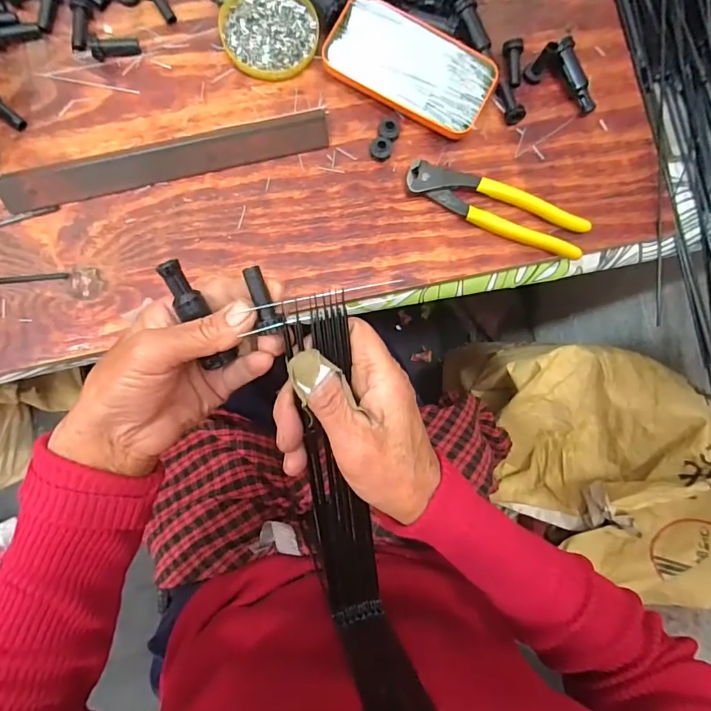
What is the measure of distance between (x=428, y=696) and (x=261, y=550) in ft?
0.886

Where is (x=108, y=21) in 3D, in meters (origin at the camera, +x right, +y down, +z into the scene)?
(-0.213, -0.289, 0.395)

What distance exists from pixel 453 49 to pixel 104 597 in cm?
50.5

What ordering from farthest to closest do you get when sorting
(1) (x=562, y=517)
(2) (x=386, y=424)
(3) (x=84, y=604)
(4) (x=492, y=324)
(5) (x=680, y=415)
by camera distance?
(4) (x=492, y=324) → (1) (x=562, y=517) → (5) (x=680, y=415) → (3) (x=84, y=604) → (2) (x=386, y=424)

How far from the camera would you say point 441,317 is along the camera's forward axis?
45.69 inches

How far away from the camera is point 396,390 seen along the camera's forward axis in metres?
0.254

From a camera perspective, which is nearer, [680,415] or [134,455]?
[134,455]

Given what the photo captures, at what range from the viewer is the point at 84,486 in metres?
0.258

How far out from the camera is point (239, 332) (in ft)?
0.829

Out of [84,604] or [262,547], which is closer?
[84,604]

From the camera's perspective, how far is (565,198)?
0.414 m

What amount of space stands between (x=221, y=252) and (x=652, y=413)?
0.562m

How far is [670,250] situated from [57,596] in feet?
1.886

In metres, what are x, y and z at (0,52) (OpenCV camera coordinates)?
(-0.297, -0.254, 0.382)

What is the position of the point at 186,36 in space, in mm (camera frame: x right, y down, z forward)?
(-148, -280, 400)

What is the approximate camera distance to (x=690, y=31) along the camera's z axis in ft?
1.397

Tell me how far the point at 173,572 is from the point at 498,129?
21.55 inches

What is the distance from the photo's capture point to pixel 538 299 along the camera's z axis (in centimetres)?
113.1

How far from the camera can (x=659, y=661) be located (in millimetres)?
278

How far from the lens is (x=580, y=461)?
690mm

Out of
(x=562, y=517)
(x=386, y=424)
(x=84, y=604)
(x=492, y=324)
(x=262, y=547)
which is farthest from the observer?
(x=492, y=324)

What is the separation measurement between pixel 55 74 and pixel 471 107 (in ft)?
1.171

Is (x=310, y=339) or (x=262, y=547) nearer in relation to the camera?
(x=310, y=339)
